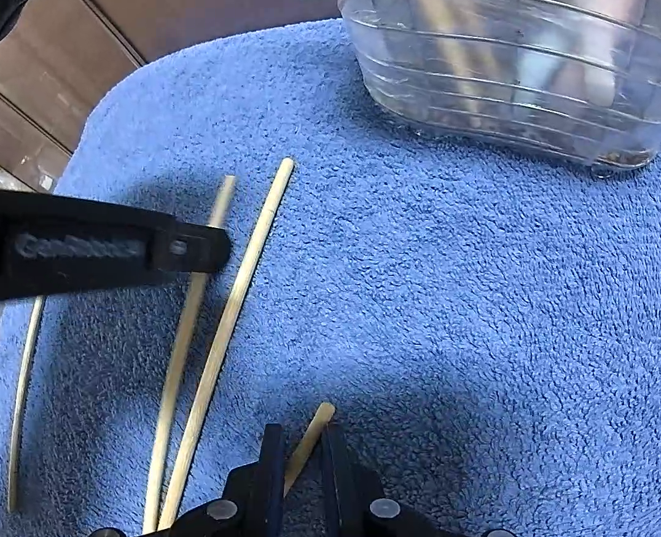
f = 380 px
the spot at (150, 421) z-depth:
13.5 cm.
the spot at (418, 338) depth from viewpoint:
12.4 cm.
nearer of the spot at (329, 233) and the spot at (402, 461):
The spot at (402, 461).
farther target (the spot at (27, 362), the spot at (339, 450)):
The spot at (27, 362).
line length the spot at (329, 233) to the spot at (339, 450):
8.4 cm.
the spot at (234, 15) camera depth:
23.4 cm.
direct distance the spot at (234, 15)–the spot at (27, 362):
27.7 cm.
